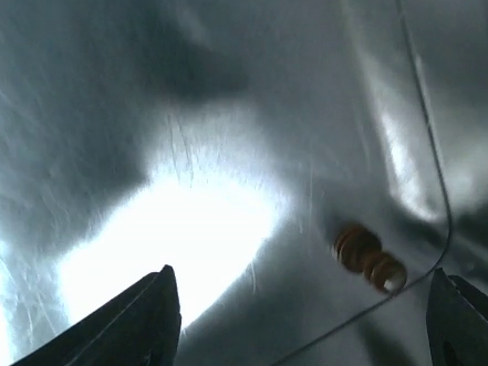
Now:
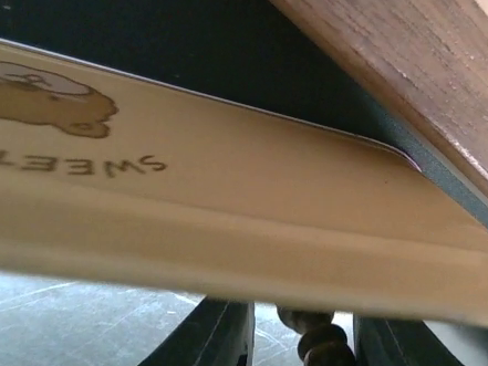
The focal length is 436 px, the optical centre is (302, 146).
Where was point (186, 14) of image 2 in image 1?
out of view
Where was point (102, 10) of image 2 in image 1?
out of view
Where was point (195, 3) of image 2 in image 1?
out of view
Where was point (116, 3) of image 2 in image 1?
out of view
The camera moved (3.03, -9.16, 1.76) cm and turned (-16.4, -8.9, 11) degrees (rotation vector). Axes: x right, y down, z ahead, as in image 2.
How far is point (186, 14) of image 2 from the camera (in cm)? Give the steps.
Match in image 1: out of view, so can't triangulate
Estimated depth ≈ 8.0 cm
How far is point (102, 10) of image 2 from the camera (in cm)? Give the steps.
Match in image 1: out of view, so can't triangulate
Estimated depth ≈ 7.6 cm
